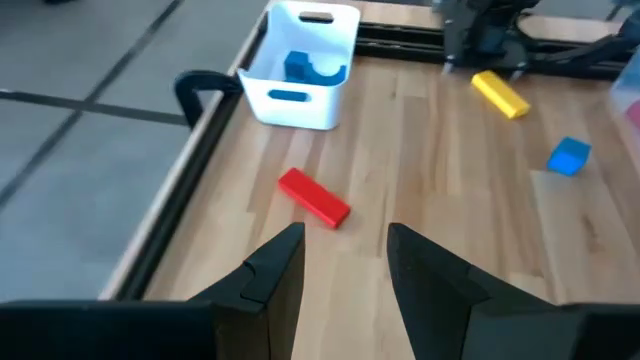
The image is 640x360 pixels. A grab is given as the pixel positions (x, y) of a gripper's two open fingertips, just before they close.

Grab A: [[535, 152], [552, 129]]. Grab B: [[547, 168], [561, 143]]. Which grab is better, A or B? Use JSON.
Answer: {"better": "B", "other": "misses"}

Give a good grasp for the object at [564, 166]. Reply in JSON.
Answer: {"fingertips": [[542, 150], [586, 170]]}

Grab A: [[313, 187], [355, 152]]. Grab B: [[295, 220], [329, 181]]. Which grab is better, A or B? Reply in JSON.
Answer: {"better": "B", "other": "finger_hits_object"}

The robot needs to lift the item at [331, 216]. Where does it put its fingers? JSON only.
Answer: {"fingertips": [[298, 213], [327, 185]]}

